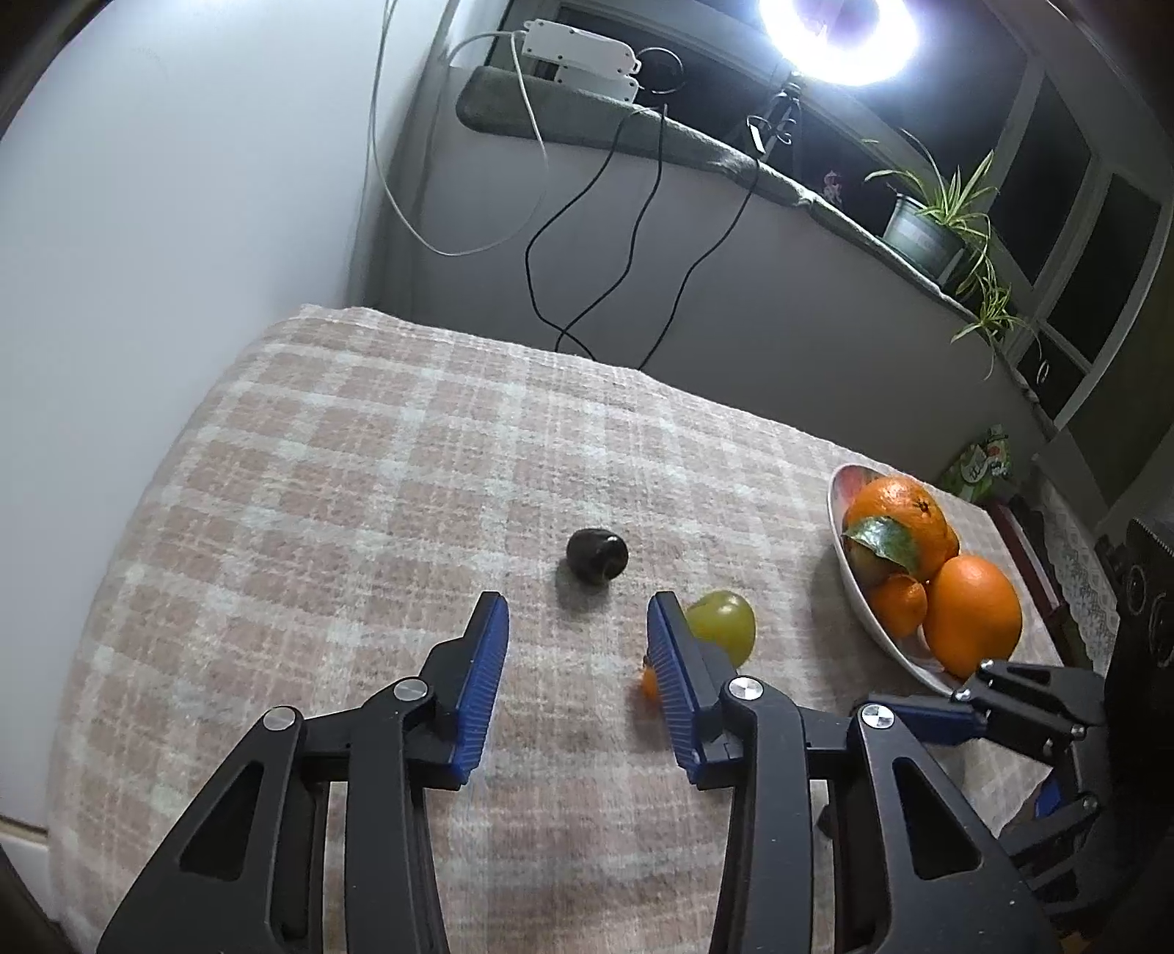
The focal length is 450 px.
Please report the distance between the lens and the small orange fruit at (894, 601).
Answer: around 191 mm
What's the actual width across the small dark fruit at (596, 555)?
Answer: around 25 mm
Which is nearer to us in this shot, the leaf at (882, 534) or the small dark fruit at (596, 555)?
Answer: the small dark fruit
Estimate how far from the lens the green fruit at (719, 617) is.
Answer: around 165 mm
